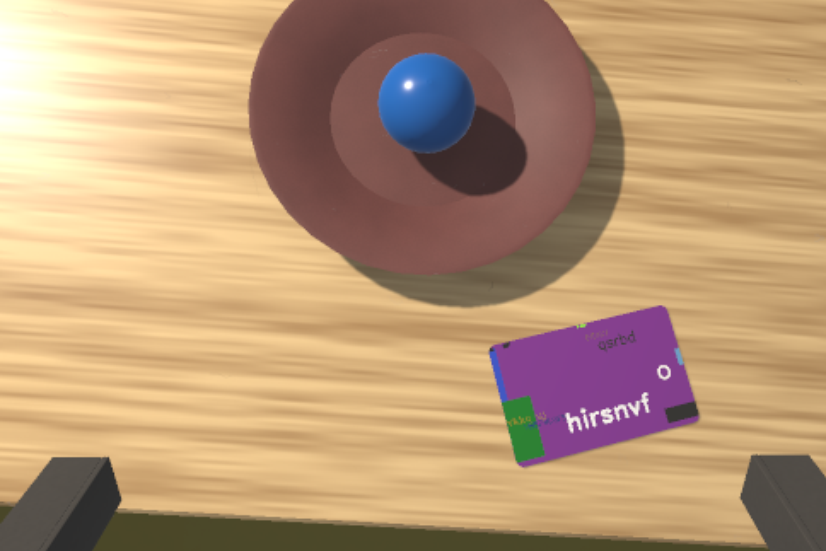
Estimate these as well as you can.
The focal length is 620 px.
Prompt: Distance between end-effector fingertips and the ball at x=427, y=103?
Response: The fingertips are 18.1 cm from the ball at x=427, y=103.

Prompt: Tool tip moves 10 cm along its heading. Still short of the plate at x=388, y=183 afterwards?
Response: Yep

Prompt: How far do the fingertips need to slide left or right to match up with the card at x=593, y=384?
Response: Just about 7.1 cm right.

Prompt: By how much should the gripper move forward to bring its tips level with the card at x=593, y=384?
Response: I'd say 15.2 cm.

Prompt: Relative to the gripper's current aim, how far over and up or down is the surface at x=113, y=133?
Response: Needs 15.0 cm left and 0.3 cm up to point at the surface at x=113, y=133.

